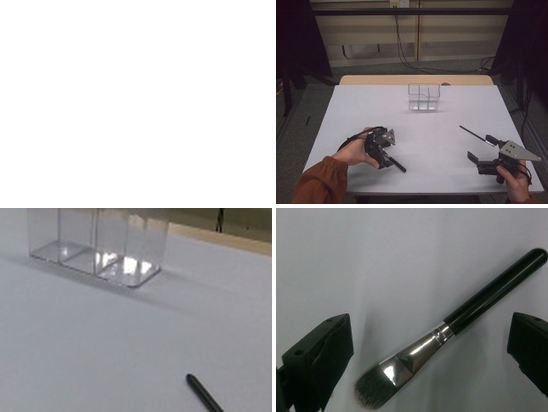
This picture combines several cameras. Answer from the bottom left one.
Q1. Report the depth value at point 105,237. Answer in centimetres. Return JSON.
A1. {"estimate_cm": 34.3}

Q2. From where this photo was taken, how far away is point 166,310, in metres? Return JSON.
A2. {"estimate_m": 0.327}

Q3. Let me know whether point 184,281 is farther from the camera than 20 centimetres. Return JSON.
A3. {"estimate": true}

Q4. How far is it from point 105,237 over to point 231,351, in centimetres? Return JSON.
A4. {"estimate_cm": 14.0}

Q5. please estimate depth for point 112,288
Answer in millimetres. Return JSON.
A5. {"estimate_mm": 352}

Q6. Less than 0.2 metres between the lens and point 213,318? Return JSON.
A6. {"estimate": false}

